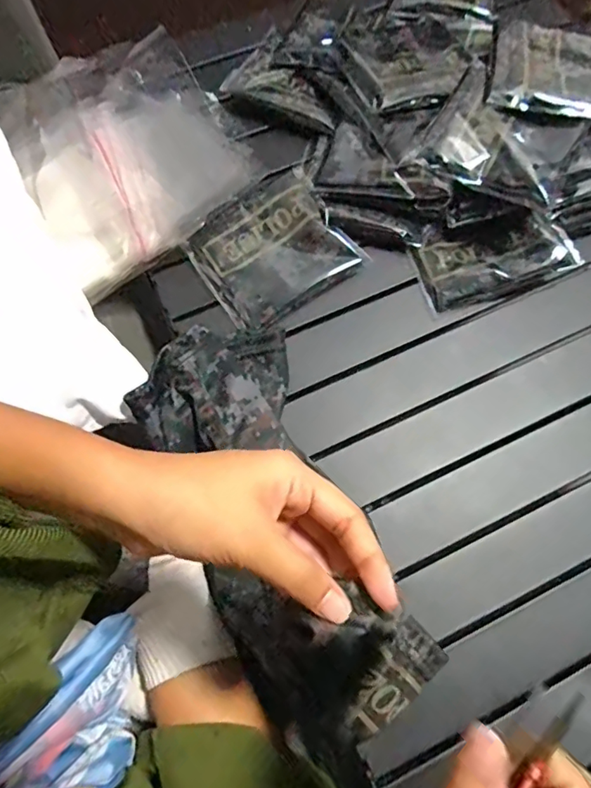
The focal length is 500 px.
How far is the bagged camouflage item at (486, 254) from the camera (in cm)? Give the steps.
Endpoints: (419, 279), (574, 243)
True span ≈ 15.3 cm
Span in the image = √((574 - 419)² + (279 - 243)²) = 159 px
Distance from the camera = focal length × true span / span in the image = 500 × 15.3 / 159 = 48.1 cm
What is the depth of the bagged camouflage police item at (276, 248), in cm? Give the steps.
Endpoints: (209, 289), (325, 211)
True span ≈ 13.3 cm
Span in the image = √((325 - 209)² + (289 - 211)²) = 140 px
Distance from the camera = focal length × true span / span in the image = 500 × 13.3 / 140 = 47.5 cm
